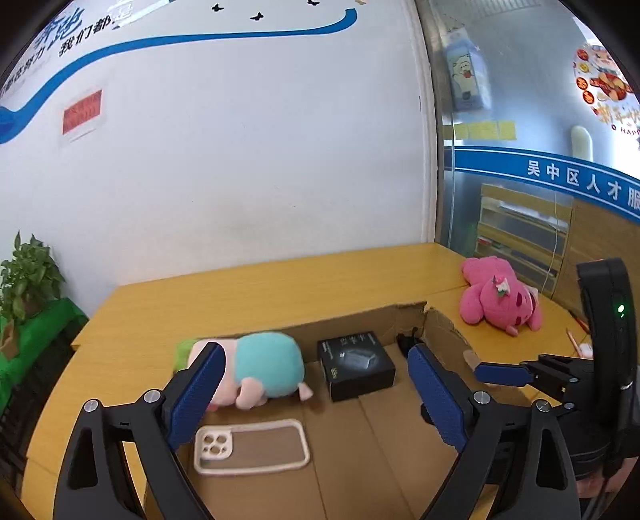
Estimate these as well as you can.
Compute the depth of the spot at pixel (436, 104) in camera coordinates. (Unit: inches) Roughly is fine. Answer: 30 in
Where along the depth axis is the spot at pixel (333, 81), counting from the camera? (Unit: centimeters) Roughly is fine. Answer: 67 cm
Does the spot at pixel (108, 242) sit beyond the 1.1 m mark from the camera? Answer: Nope
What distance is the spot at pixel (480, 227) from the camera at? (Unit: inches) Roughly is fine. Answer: 32 in
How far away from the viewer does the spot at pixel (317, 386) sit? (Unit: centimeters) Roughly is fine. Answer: 36 cm
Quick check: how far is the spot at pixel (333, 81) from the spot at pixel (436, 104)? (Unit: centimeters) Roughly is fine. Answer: 46 cm
